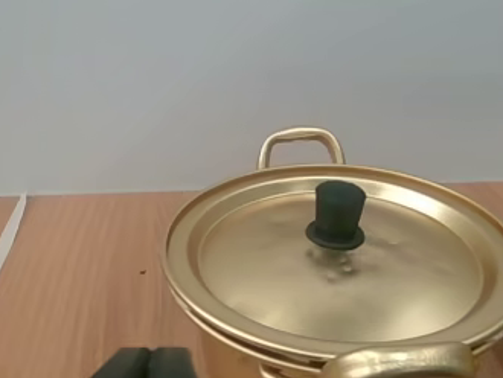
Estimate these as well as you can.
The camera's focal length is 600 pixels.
Q1. Length of the knob seen at (339, 201) (longest side)?
A1. 3.2 cm

Q2. The gold pot seen at (346, 290) — depth?
A2. 25.2 cm

Q3. How wide is the knob seen at (339, 201) where the fingers would close on it?
A3. 2.0 cm

